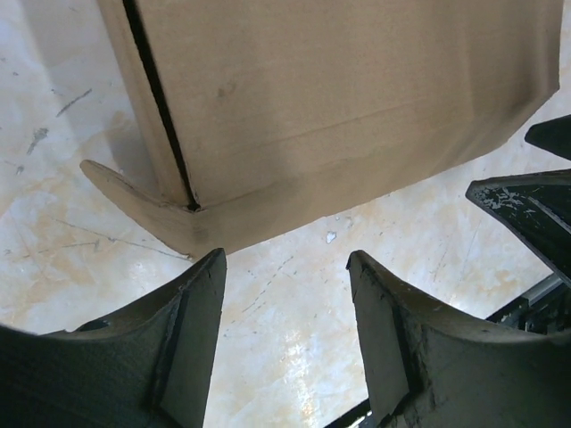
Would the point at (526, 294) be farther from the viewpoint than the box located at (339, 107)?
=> Yes
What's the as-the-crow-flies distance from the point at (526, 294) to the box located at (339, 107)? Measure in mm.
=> ~395 millimetres
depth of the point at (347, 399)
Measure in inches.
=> The depth is 11.7 inches.
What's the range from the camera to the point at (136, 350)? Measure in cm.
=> 6.3 centimetres, roughly.
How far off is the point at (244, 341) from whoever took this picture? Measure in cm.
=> The camera is 23.2 centimetres from the point at (244, 341).
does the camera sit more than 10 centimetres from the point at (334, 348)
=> Yes
